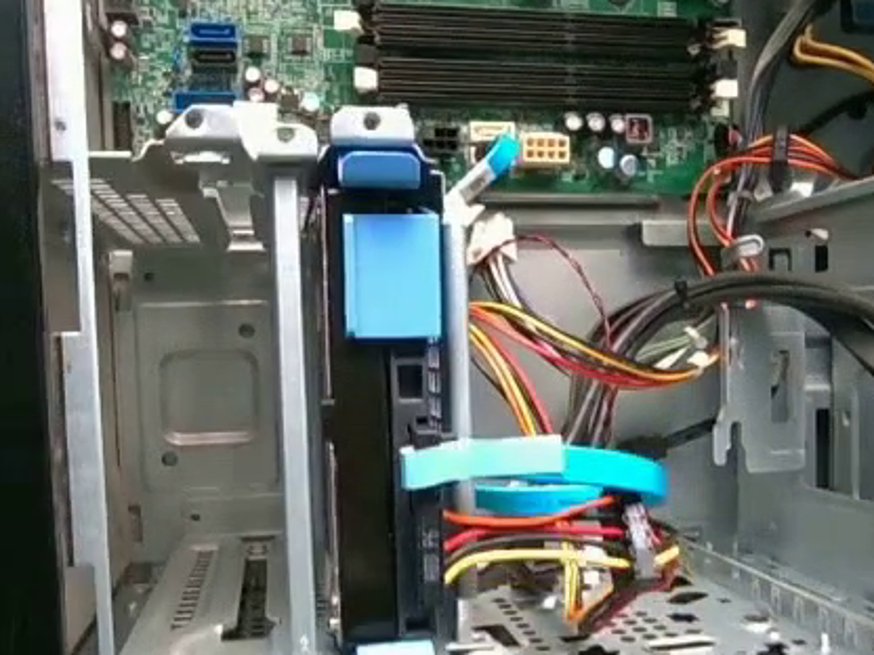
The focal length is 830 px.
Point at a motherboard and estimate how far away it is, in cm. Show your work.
Position in the image: (465, 3)
Edges: (106, 36), (719, 36)
Size in the image = 719 - 106 = 613 px
Physical size ≈ 23.0 cm
Distance = focal length × physical size / size in the image = 830 × 23.0 / 613 = 31.1 cm
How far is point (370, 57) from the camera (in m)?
0.296
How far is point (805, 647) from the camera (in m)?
0.242
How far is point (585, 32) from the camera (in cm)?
32.3
